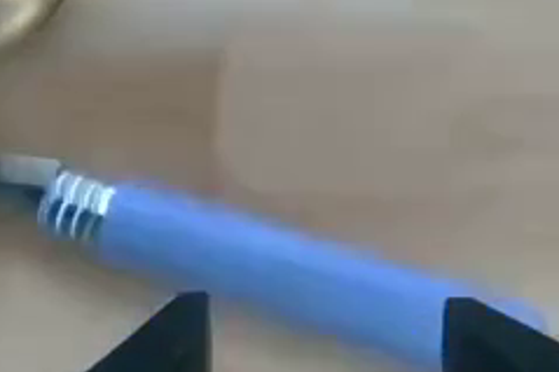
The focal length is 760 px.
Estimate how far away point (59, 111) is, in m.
0.123
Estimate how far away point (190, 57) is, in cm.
12.4
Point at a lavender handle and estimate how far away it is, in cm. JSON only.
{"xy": [171, 237], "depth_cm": 12.5}
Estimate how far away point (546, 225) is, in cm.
14.1
